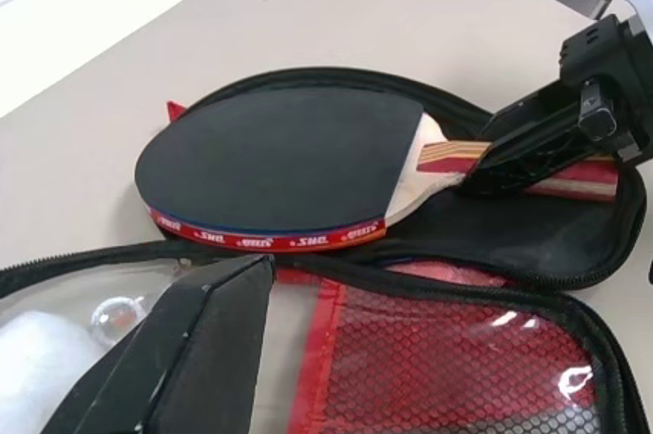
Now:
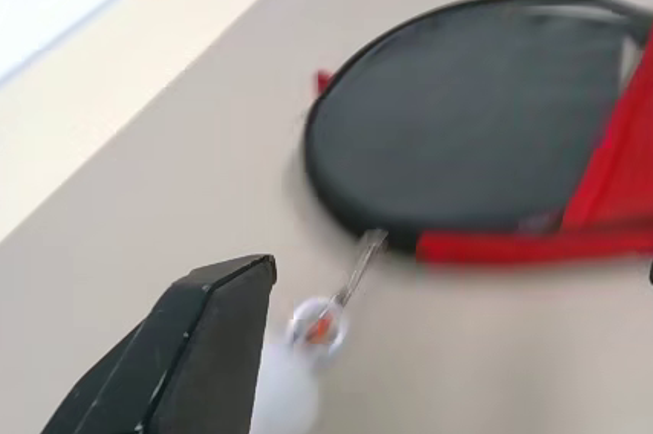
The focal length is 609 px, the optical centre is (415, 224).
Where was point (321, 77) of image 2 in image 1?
[172, 106]
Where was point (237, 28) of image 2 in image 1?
[115, 50]
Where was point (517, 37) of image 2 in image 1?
[348, 94]
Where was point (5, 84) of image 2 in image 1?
out of view
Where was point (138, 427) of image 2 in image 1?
on the gripper
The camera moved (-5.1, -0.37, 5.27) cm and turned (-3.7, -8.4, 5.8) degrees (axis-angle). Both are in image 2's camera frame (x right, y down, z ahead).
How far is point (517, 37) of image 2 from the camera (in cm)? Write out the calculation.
Match in image 1: (348, 94)
Lens distortion: small
Without the rotation = (348, 94) rotated by (3.7, 8.4, -5.8) degrees = (422, 56)
Disparity in x = 422 - 517 = -95 px
Pixels from centre = 422 - 415 = 7 px
Depth = (focal length * move right - pixels from centre * move ahead) / disparity = (609 * (-5.1) - 7 * 5.27) / (-95) = (-3105.9 - 36.89) / (-95) = -3142.79 / (-95) = 33.1 cm
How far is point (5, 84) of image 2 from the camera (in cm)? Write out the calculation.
Match in image 1: out of view, so can't triangulate
Depth ~ 52.2 cm
